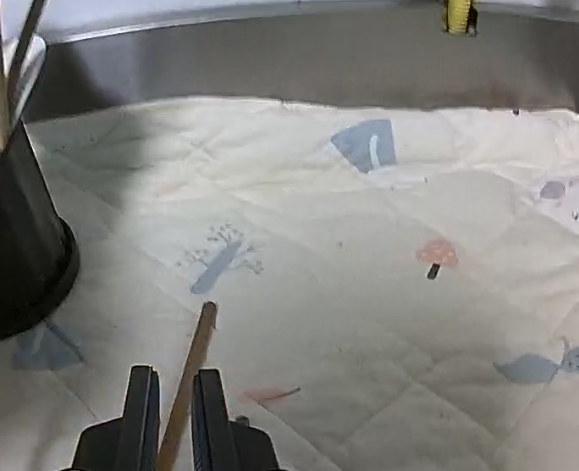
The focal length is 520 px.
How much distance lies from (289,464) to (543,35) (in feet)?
1.20

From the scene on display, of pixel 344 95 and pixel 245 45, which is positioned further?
pixel 344 95

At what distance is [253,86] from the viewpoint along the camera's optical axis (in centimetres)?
37.3

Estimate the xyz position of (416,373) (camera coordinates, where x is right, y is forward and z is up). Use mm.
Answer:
(69, 265, -71)

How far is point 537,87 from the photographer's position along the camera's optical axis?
0.40m

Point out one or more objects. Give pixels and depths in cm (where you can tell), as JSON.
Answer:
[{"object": "cloth", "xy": [422, 336], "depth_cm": 28.0}, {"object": "loose chopstick", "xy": [183, 386]}]

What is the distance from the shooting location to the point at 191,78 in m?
0.36

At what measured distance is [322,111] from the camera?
0.38m

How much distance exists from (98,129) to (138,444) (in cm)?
33.2

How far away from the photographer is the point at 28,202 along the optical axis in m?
0.26

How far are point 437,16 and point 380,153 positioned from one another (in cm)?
11.4

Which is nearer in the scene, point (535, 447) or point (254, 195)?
point (535, 447)

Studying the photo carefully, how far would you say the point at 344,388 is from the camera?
0.26 meters

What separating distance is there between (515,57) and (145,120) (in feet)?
0.98

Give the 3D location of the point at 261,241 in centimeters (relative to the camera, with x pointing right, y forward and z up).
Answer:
(-1.8, 33.3, -0.4)

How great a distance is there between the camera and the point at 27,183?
0.26 m

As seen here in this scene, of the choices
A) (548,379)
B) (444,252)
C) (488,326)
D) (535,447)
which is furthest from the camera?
(444,252)

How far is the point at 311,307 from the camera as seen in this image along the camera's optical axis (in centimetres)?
29.6
